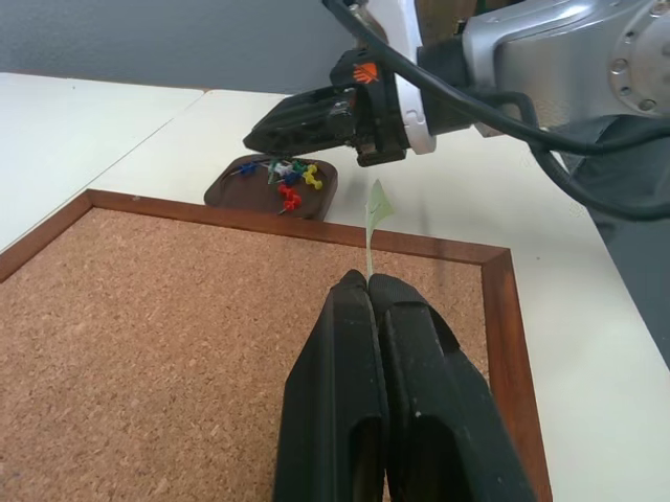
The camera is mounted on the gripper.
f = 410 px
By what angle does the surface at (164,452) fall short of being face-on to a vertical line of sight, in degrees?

2°

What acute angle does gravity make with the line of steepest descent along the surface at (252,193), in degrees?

88°

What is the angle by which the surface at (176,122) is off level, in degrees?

0°

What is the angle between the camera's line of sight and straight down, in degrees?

51°

